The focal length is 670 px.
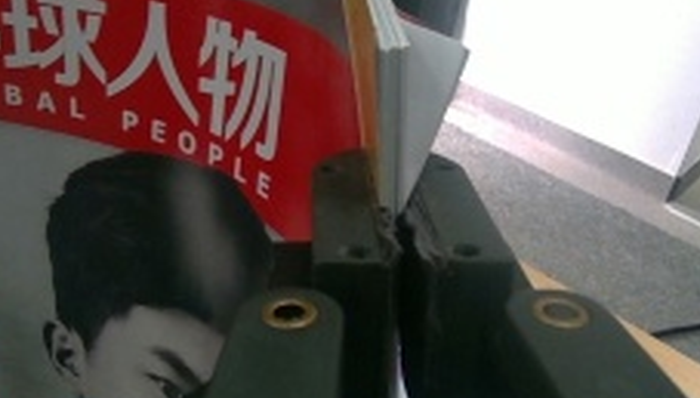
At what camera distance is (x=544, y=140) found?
197.3 centimetres

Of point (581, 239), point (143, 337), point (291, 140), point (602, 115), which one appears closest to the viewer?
point (291, 140)

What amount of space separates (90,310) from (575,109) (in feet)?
6.095

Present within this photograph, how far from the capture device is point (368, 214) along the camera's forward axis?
0.090 metres

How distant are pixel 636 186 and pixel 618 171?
63 millimetres

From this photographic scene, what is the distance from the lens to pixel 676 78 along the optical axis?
167.6 cm

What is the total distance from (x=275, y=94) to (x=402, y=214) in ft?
0.212

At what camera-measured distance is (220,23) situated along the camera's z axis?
15.4 cm

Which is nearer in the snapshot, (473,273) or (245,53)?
(473,273)

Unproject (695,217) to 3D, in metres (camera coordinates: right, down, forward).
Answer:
(0.881, 0.046, 1.748)

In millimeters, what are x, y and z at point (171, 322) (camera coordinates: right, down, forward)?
(-50, 34, 188)

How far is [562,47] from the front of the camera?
1.832 meters

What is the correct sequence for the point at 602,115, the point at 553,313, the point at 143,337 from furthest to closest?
the point at 602,115 → the point at 143,337 → the point at 553,313

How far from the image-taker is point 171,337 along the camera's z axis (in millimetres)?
189

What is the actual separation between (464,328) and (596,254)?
1.628 meters

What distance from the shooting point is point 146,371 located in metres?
0.198

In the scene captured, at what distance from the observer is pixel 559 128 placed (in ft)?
6.322

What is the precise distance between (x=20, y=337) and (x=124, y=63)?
0.100m

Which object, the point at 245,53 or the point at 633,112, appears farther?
the point at 633,112

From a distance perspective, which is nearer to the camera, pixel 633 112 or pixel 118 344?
pixel 118 344

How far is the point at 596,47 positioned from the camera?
69.61 inches

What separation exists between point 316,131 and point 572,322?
8.1 centimetres

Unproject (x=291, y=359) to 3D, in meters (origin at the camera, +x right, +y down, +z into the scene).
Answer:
(-0.006, 0.015, 0.064)
